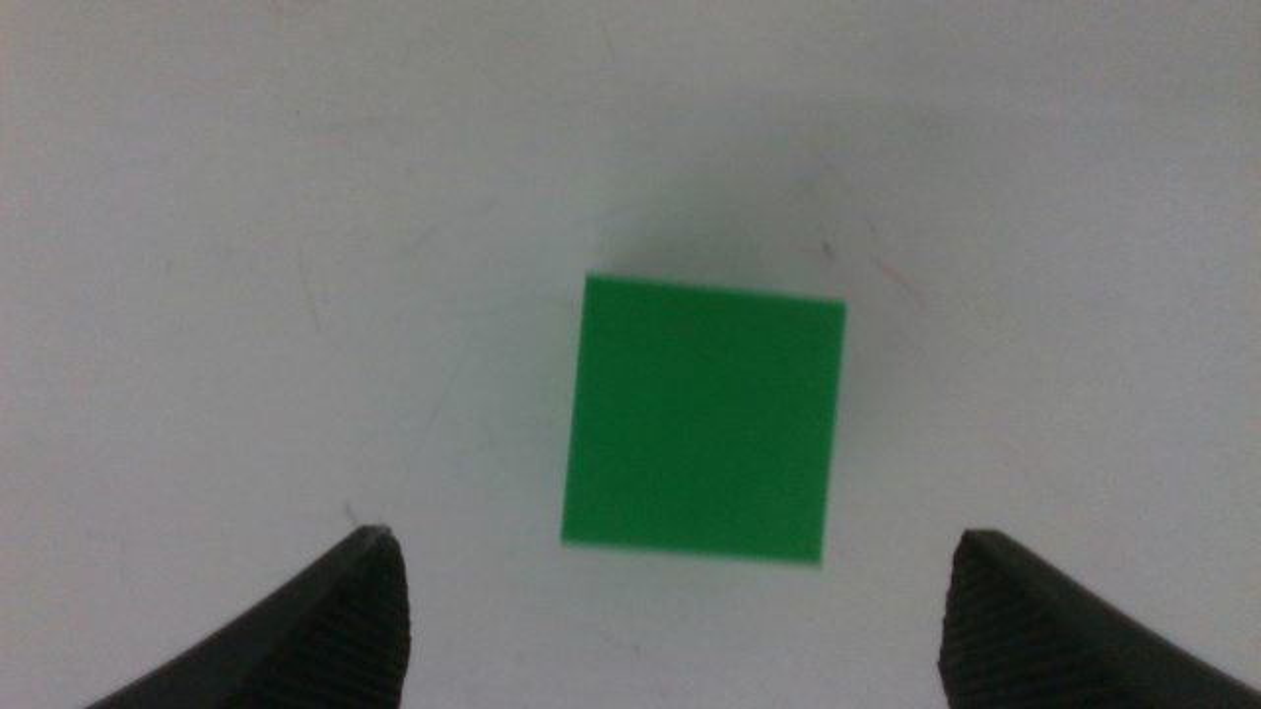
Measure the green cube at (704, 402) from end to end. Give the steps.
Actual span ≈ 5.1 cm
Opposite edges: (690, 554), (716, 286)
Span in pixels = sqrt((716 - 690)^2 + (554 - 286)^2) = 269 px
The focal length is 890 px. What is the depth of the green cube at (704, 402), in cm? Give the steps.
Depth = focal length * actual span / span in pixels = 890 * 5.1 / 269 = 16.9 cm
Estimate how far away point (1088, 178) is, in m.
0.221
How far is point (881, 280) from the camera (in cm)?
21.9
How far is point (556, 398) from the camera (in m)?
0.216
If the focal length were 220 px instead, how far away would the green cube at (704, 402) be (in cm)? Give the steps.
Depth = focal length * actual span / span in pixels = 220 * 5.1 / 269 = 4.2 cm
